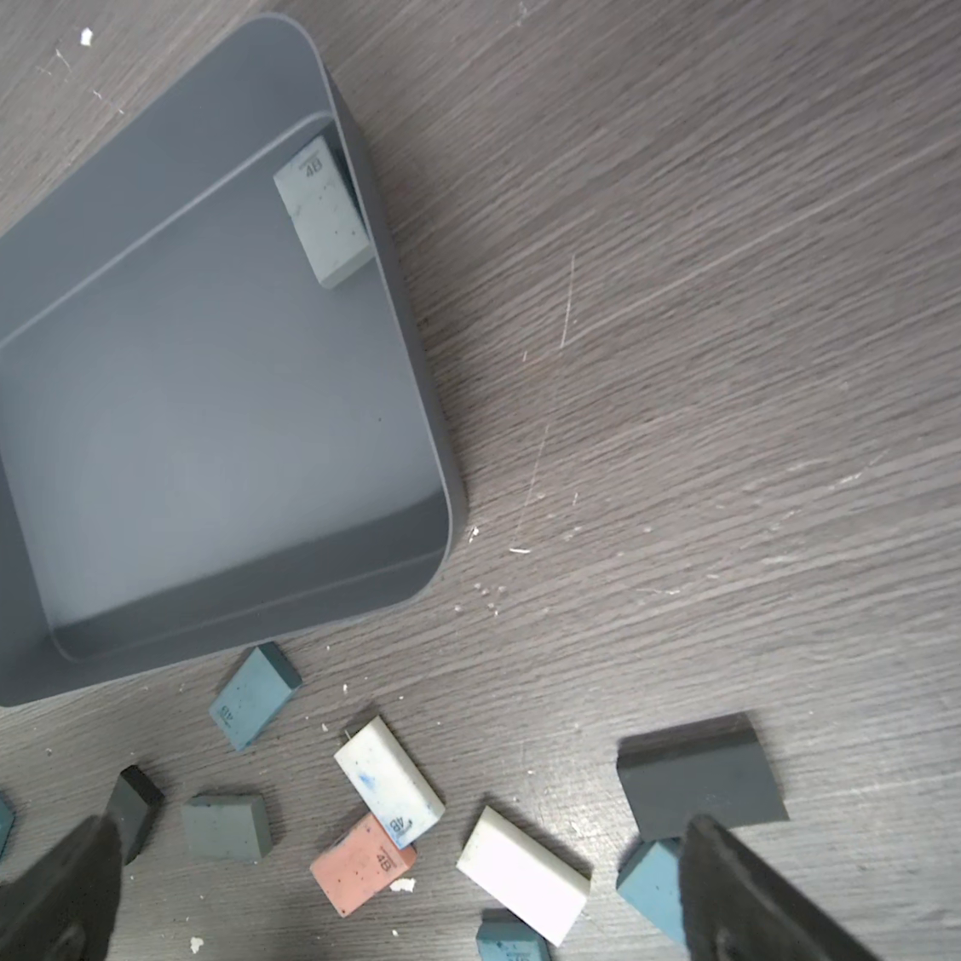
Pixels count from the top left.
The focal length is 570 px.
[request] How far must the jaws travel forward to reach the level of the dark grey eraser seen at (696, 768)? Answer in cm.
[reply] 7.1 centimeters
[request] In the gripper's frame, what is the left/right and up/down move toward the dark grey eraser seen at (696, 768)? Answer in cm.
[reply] right by 9.2 centimeters / down by 6.5 centimeters
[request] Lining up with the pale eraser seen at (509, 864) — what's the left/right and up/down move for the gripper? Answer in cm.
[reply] right by 3.6 centimeters / down by 11.9 centimeters
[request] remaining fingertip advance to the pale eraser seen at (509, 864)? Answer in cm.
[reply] 7.7 centimeters
